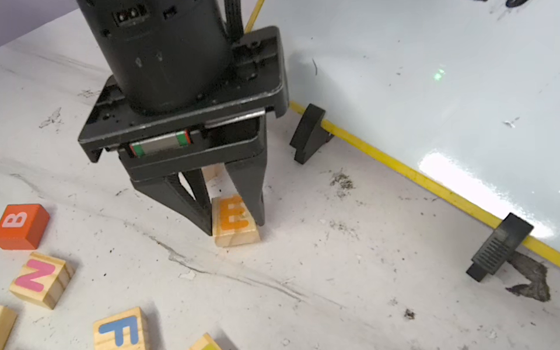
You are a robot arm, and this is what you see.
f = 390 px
> From this vantage point, how far off is the whiteboard at pixel (526,97)? (Unit: mm) Roughly is fine.
241
> From this vantage point, how far off is the spot at pixel (396,210)? (Unit: mm) Roughly is fine.
279
> From this vantage point, how far off is the spot at pixel (226,327)? (Unit: mm) Roughly is fine.
230
> From this vantage point, how far off is the spot at pixel (289,312)? (Unit: mm) Roughly is fine.
235
> From this vantage point, how far off is the spot at pixel (72,270)? (Unit: mm) Roughly is fine.
252
> From this vantage point, how far off is the spot at pixel (317,259)? (Unit: mm) Roughly is fine.
257
> For this image, determine the depth of the spot at pixel (497,154). (Unit: mm) Roughly is fine.
243
